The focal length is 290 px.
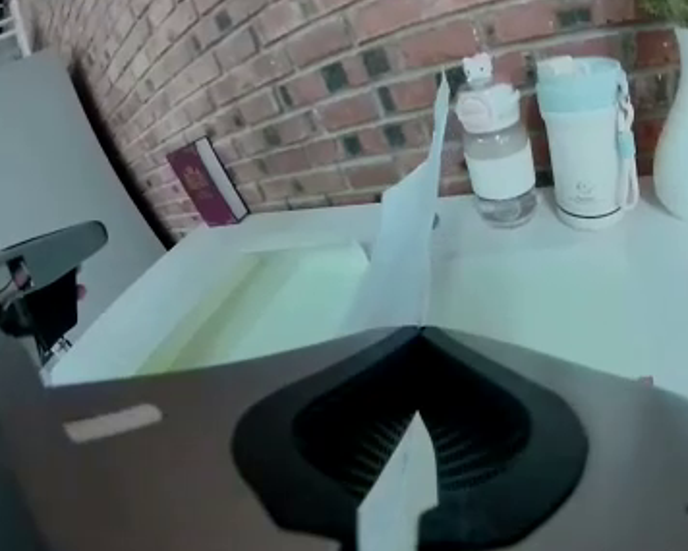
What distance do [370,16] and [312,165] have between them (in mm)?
294

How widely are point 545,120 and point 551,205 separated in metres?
0.131

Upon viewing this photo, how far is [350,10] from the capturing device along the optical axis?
11.37 inches

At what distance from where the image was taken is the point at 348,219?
0.513m

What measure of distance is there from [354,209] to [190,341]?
1.123 ft

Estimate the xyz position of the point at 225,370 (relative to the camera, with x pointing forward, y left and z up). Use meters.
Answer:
(0.085, 0.033, -0.027)

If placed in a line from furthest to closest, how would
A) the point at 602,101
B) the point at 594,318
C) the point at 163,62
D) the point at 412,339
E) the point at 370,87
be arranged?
the point at 163,62, the point at 370,87, the point at 594,318, the point at 602,101, the point at 412,339

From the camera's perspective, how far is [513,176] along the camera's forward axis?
258 mm

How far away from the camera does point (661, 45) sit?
128 millimetres

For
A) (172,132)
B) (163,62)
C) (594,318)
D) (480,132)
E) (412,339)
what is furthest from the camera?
(172,132)

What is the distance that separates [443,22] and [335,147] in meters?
0.278

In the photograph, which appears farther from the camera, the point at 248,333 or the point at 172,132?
the point at 172,132

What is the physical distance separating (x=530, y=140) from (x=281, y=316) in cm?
41.4

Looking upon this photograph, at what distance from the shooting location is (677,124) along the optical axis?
131 mm

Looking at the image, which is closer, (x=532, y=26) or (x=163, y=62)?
(x=532, y=26)

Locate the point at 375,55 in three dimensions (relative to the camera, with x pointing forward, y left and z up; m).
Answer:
(0.323, -0.030, 0.298)

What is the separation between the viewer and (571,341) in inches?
7.88

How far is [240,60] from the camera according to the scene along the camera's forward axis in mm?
435

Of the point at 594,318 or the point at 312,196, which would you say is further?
the point at 312,196

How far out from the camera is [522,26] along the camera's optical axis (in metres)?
0.205

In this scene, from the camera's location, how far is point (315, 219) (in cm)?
56.8

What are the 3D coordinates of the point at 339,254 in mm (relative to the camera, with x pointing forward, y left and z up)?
(407, 7, 28)

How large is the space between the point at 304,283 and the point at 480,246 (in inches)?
9.69
